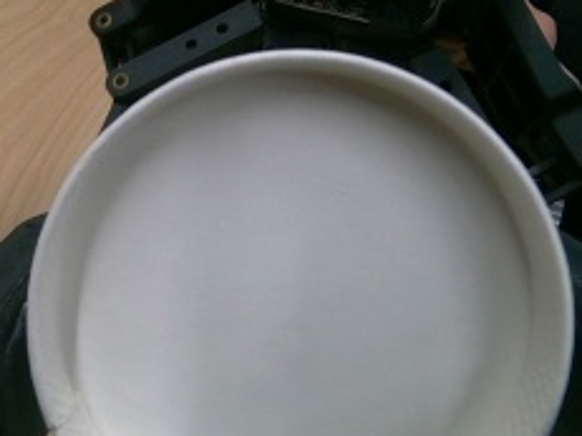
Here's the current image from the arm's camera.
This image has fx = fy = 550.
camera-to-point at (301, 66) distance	6.8 centimeters.
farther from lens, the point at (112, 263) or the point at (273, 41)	The point at (273, 41).
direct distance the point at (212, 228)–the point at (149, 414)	2.7 centimeters.
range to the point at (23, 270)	7.5 centimeters.
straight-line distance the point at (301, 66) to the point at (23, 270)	4.8 centimeters.
